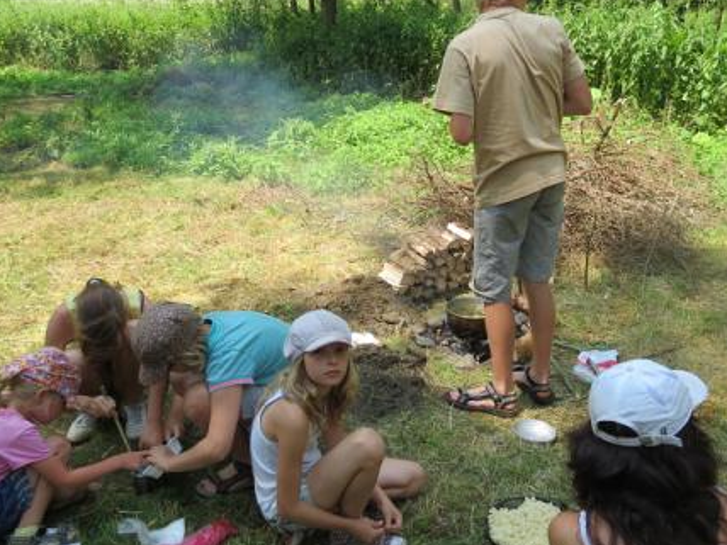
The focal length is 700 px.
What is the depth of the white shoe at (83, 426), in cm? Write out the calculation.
Edges: (87, 414), (72, 444)
Physical size parallel to the image plane ~ 15.3 cm
Apparent size = sqrt((87 - 72)**2 + (444 - 414)**2) = 34 px
Distance = focal length * physical size / apparent size = 700 * 15.3 / 34 = 315.0 cm
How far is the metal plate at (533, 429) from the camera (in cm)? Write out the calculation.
Edges: (514, 429), (557, 434)
Physical size parallel to the image plane ~ 19.9 cm
Apparent size = sqrt((557 - 514)**2 + (434 - 429)**2) = 43 px
Distance = focal length * physical size / apparent size = 700 * 19.9 / 43 = 324.0 cm
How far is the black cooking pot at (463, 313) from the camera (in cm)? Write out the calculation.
Edges: (466, 293), (467, 338)
Physical size parallel to the image plane ~ 25.8 cm
Apparent size = sqrt((467 - 466)**2 + (338 - 293)**2) = 45 px
Distance = focal length * physical size / apparent size = 700 * 25.8 / 45 = 401.3 cm
